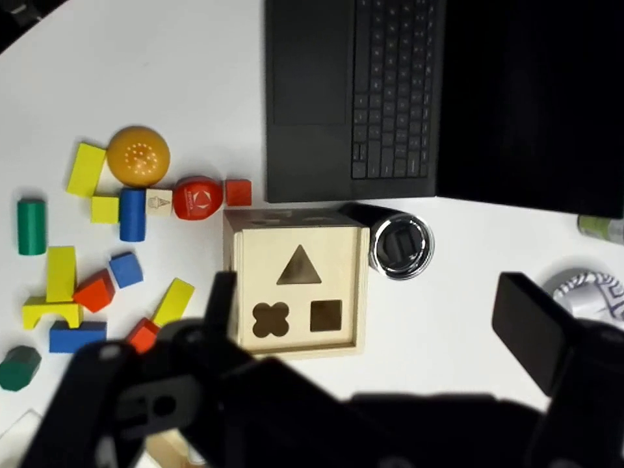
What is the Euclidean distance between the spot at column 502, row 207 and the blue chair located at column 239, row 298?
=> Blue chair not visible
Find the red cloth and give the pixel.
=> Not in frame
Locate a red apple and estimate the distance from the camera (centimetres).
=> column 197, row 197, 53 centimeters
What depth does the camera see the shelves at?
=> Not in the image
